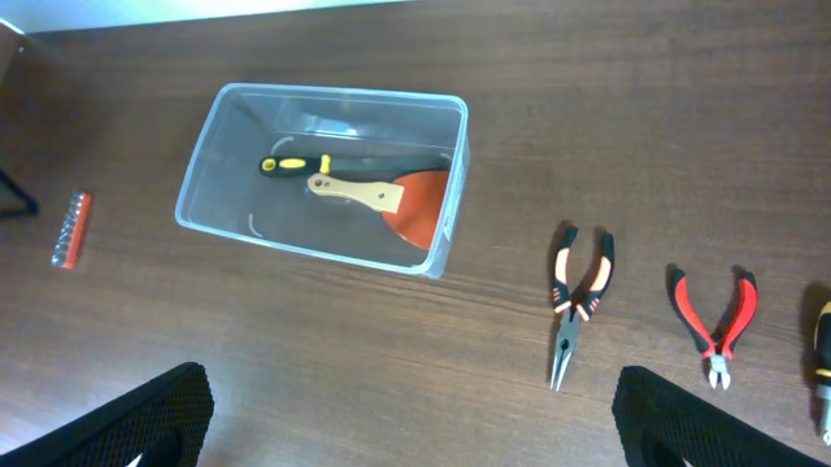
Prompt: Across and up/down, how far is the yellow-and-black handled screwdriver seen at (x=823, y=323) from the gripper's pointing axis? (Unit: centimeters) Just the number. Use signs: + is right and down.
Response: (35.3, 15.0)

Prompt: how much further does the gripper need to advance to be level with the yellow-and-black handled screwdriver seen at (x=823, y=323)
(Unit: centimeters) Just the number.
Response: 22.6

